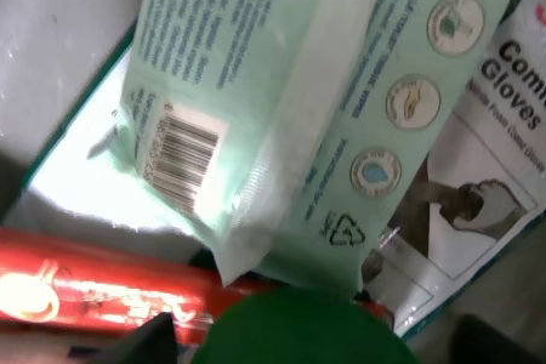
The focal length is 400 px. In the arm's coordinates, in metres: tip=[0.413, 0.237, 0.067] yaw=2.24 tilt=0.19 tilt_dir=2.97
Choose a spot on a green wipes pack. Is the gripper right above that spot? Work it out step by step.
Green wipes pack: at (437, 12)
Spot straight below the gripper: (307, 330)
Offset right in the picture ≈ 0.030 m
Offset up in the picture ≈ 0.073 m
Picture right, in the arm's axes = (cos(yaw), sin(yaw)) = (cos(2.24), sin(2.24)) = (-0.620, 0.784)
Picture up, in the arm's axes = (-sin(yaw), cos(yaw)) = (-0.784, -0.620)
Move = offset right × picture right + offset up × picture up = 0.030 × (-0.620, 0.784) + 0.073 × (-0.784, -0.620) = (-0.076, -0.022) m
Goal = tip + move = (0.413, 0.237) + (-0.076, -0.022) = (0.337, 0.215) m
Distance to move = √((-0.076)² + (-0.022)²) = 0.079 m
Lined up (within 0.02 m)? 0.079 ≥ 0.02, so no
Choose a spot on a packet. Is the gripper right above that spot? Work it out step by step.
Packet: at (249, 40)
Spot straight below the gripper: (307, 330)
Offset right in the picture ≈ -0.012 m
Offset up in the picture ≈ 0.067 m
Picture right, in the arm's axes = (cos(yaw), sin(yaw)) = (cos(2.24), sin(2.24)) = (-0.620, 0.784)
Picture up, in the arm's axes = (-sin(yaw), cos(yaw)) = (-0.784, -0.620)
Move = offset right × picture right + offset up × picture up = -0.012 × (-0.620, 0.784) + 0.067 × (-0.784, -0.620) = (-0.045, -0.051) m
Goal = tip + move = (0.413, 0.237) + (-0.045, -0.051) = (0.368, 0.186) m
Distance to move = √((-0.045)² + (-0.051)²) = 0.068 m
Lined up (within 0.02 m)? 0.068 ≥ 0.02, so no
